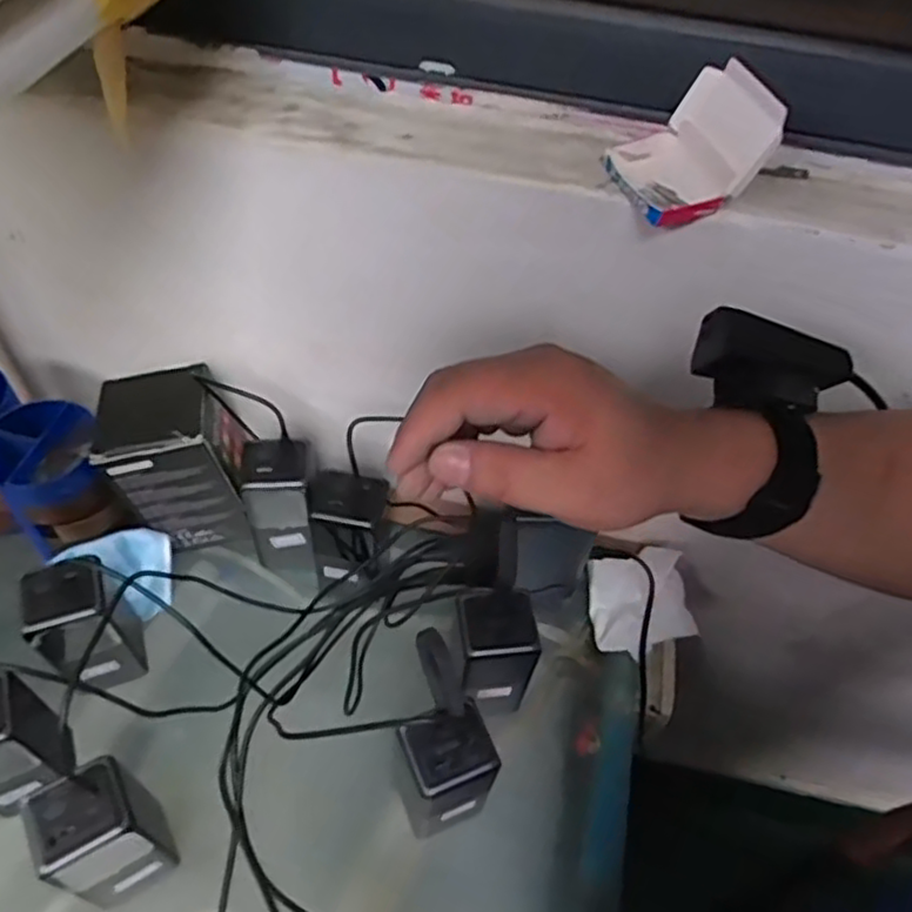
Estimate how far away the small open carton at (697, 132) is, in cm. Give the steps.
Edges: (635, 206), (771, 90)
True span ~ 10.2 cm
Apparent span = sqrt((771 - 635)**2 + (206 - 90)**2) = 179 px
Focal length ~ 740 px
Distance from the camera = focal length * true span / apparent span = 740 * 10.2 / 179 = 42.2 cm
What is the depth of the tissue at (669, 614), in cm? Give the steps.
Edges: (612, 559), (636, 660)
True span ~ 9.1 cm
Apparent span = sqrt((636 - 612)**2 + (660 - 559)**2) = 104 px
Distance from the camera = focal length * true span / apparent span = 740 * 9.1 / 104 = 64.8 cm
